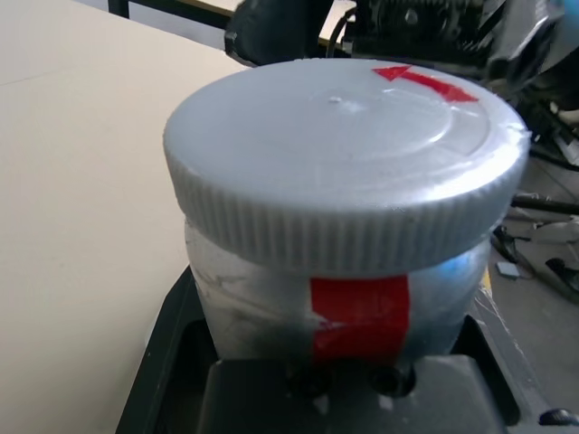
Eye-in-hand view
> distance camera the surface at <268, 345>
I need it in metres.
About 0.065 m.
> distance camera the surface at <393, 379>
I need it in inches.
I'd estimate 2.3 in.
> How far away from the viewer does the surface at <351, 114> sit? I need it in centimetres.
It's 6.6 cm away.
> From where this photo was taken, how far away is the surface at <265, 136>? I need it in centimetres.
That's 6.1 cm.
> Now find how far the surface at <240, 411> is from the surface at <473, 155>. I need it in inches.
Approximately 2.2 in.
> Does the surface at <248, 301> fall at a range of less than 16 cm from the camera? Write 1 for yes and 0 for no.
1
